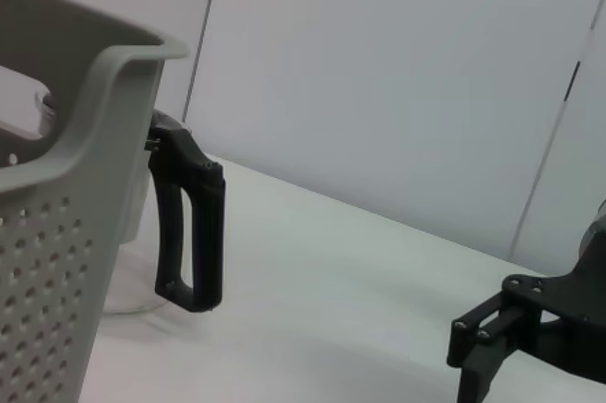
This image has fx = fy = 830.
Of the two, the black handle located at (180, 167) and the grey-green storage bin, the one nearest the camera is the grey-green storage bin.
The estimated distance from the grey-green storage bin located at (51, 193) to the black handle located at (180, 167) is 0.22 m.
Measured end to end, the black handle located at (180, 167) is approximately 0.11 m.
